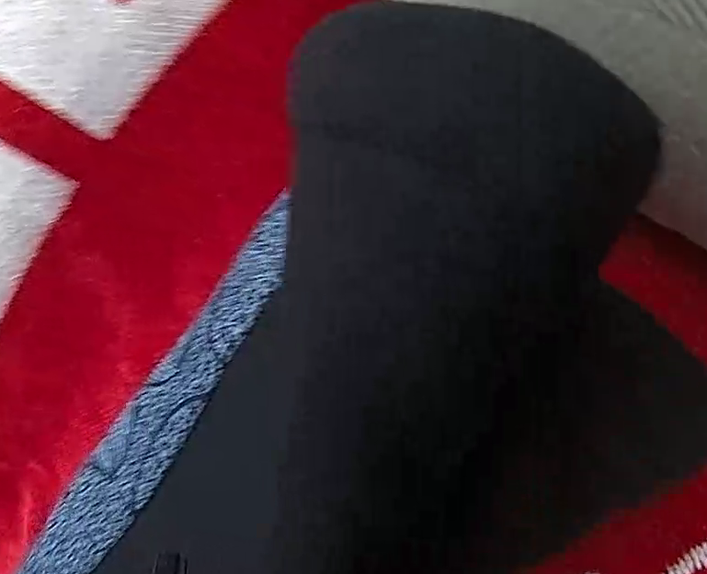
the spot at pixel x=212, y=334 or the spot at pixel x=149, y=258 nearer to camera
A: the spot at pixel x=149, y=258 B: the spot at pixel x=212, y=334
B
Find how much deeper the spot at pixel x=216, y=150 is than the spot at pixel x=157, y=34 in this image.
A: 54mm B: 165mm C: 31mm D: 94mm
C
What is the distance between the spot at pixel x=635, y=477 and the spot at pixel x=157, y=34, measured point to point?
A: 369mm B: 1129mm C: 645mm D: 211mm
D
